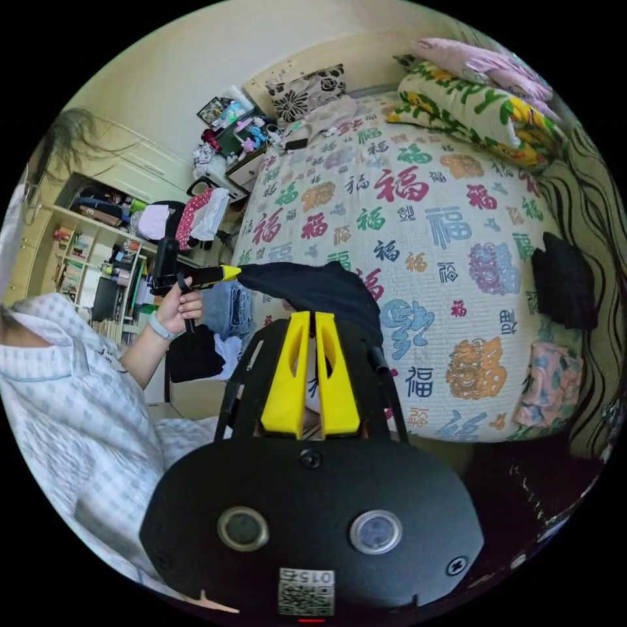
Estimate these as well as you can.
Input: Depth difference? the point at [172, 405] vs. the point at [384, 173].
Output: 1.57 meters.
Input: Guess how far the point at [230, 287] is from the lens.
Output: 0.75 meters.
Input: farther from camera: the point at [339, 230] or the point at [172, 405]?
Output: The point at [172, 405].
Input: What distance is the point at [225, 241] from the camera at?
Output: 1.71 meters.
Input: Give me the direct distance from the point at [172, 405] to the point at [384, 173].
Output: 3.56 meters.
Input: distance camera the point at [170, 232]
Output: 1.28 meters.
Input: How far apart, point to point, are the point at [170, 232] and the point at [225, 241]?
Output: 0.58 meters.
